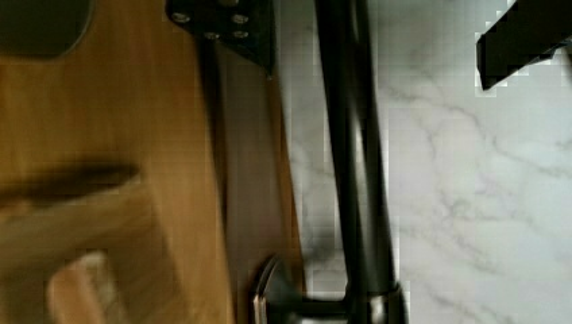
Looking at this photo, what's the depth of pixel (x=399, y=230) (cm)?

25.6 centimeters

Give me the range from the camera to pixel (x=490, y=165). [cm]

24.2 centimeters

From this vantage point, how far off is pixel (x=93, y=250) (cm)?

11.3 centimeters

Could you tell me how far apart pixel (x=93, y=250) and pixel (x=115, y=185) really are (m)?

0.023 meters

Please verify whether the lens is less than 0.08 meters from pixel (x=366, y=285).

no

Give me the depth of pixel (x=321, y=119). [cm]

25.7 centimeters

